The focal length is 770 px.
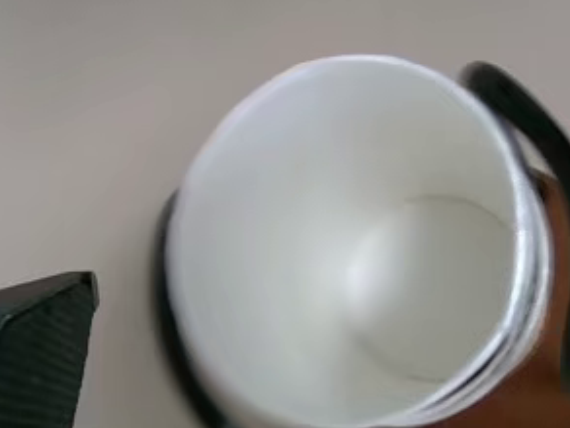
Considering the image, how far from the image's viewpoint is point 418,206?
0.260 meters

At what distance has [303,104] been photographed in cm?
18.5

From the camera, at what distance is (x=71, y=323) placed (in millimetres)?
92

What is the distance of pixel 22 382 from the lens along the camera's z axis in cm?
7.5

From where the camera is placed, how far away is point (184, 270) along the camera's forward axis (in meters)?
0.180

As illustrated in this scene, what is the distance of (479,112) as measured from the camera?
0.579 ft
